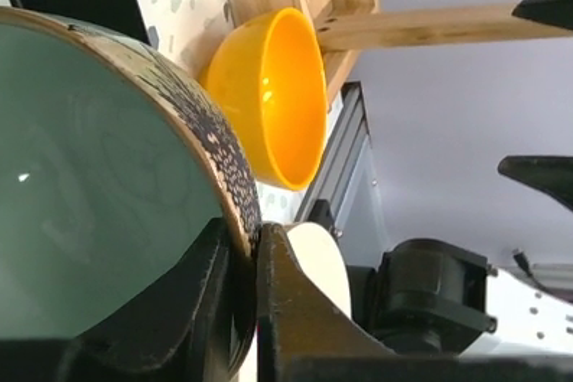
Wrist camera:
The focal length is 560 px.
Prompt: With respect to the picture, does the yellow bowl located at (283,85) head down or up to reach the green bowl located at (90,156)? Format: JSON
Response: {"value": "down"}

Prompt: Picture the gripper moving 13 inches forward the way it points: would its fingertips end up short of the yellow bowl located at (283,85)? Format: JSON
Response: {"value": false}

Prompt: In the picture, does the green bowl located at (90,156) sit to the left or to the right of the jaws of the gripper? Format: JSON
Response: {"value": "left"}

Prompt: Which is it for the green bowl located at (90,156) to reach the yellow bowl located at (283,85): farther from the camera, or closer to it? Format: JSON
Response: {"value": "farther"}

Prompt: From the camera's viewpoint, is the gripper to the left of the yellow bowl located at (283,85)? Format: JSON
Response: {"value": true}

